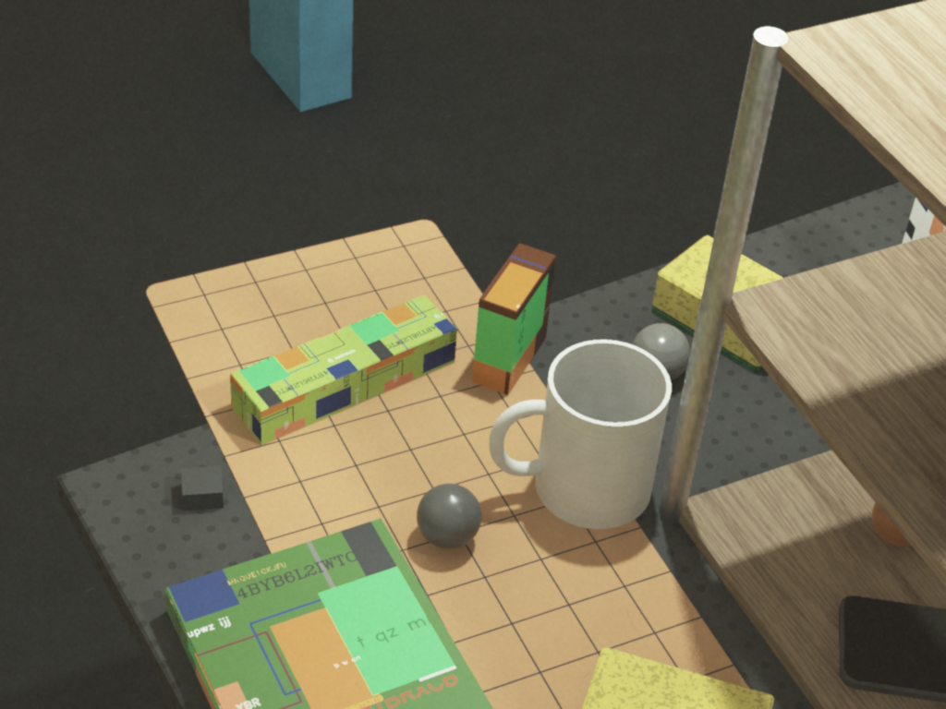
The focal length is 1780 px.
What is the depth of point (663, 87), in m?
2.748
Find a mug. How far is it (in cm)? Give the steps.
Position in the image: (588, 451)
Edge pixels: (540, 499), (658, 362)
Span in the image = sqrt((658 - 540)^2 + (499 - 362)^2) = 181 px
Real span: about 12.3 cm
Distance = focal length * real span / span in the image = 1780 * 12.3 / 181 = 121.0 cm
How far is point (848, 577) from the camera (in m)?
1.159
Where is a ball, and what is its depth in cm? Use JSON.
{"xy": [665, 347], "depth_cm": 126.6}
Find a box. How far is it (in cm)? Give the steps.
Position in the image: (513, 318)
Edge pixels: (503, 393), (521, 243)
Span in the image = sqrt((521 - 503)^2 + (393 - 243)^2) = 151 px
Real span: about 10.8 cm
Distance = focal length * real span / span in the image = 1780 * 10.8 / 151 = 127.3 cm
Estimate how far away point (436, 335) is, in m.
1.266
